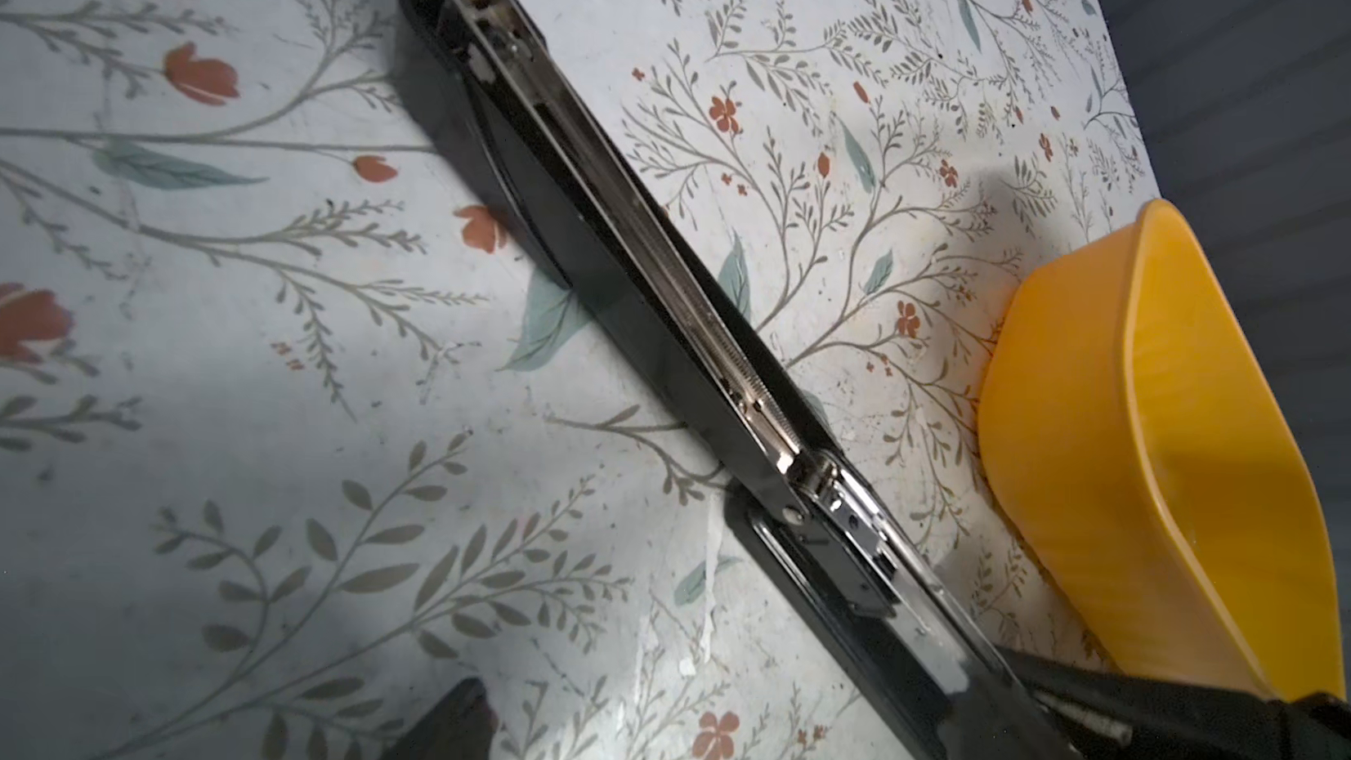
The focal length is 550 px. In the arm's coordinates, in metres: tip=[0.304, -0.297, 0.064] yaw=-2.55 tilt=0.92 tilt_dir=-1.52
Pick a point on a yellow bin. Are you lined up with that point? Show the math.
Yellow bin: pixel (1145, 468)
Going straight down, the gripper lands at: (603, 667)
Gap right in the image ≈ 0.154 m
Gap up in the image ≈ 0.050 m
Image right, in the arm's axes = (cos(yaw), sin(yaw)) = (cos(-2.55), sin(-2.55)) = (-0.830, -0.558)
Image up, in the arm's axes = (-sin(yaw), cos(yaw)) = (0.558, -0.830)
Move = gap right * image right + gap up * image up = 0.154 * (-0.830, -0.558) + 0.050 * (0.558, -0.830) = (-0.100, -0.127) m
New position = tip + move = (0.304, -0.297) + (-0.100, -0.127) = (0.204, -0.424) m
Length of the move = sqrt((-0.100)^2 + (-0.127)^2) = 0.162 m
Lined up (within 0.02 m)? 0.162 >= 0.02, so no
